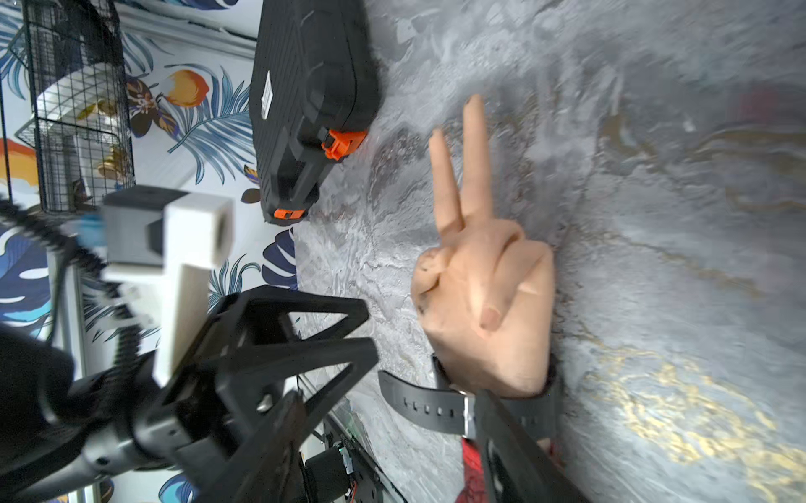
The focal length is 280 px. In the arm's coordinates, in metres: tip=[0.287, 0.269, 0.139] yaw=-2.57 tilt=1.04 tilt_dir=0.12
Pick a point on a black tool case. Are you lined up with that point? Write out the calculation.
Black tool case: pixel (315, 98)
Spot straight below the gripper: (538, 346)
Offset right in the image ≈ -0.215 m
Offset up in the image ≈ 0.175 m
Image right, in the arm's axes = (cos(yaw), sin(yaw)) = (cos(-2.57), sin(-2.57)) = (-0.841, -0.541)
Image up, in the arm's axes = (-sin(yaw), cos(yaw)) = (0.541, -0.841)
Move = offset right * image right + offset up * image up = -0.215 * (-0.841, -0.541) + 0.175 * (0.541, -0.841) = (0.275, -0.031) m
New position = tip + move = (0.287, 0.269) + (0.275, -0.031) = (0.562, 0.238) m
Distance to move = sqrt(0.275^2 + (-0.031)^2) = 0.277 m
Lined up (within 0.02 m)? 0.277 >= 0.02, so no
